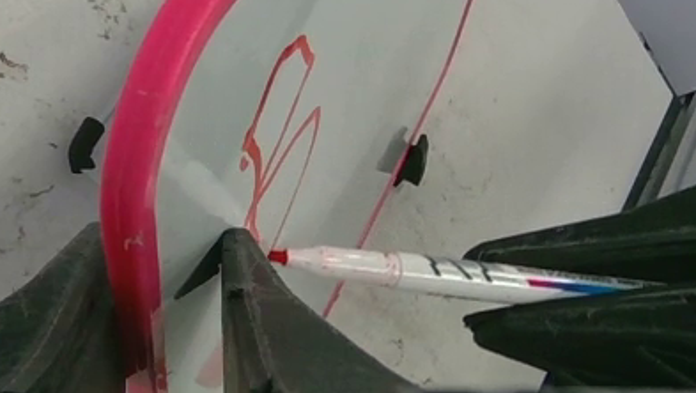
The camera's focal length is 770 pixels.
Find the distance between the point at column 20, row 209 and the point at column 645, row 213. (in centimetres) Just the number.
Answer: 22.8
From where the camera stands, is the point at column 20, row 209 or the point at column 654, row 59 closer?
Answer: point at column 20, row 209
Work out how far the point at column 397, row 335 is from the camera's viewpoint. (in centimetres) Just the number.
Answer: 45.5
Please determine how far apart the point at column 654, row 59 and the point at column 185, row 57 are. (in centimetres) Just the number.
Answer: 87.4
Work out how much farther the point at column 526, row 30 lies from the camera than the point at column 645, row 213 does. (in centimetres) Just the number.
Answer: 42.2
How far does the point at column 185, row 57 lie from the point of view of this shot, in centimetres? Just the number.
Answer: 9.4
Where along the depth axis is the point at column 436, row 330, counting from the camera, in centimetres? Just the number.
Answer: 48.0
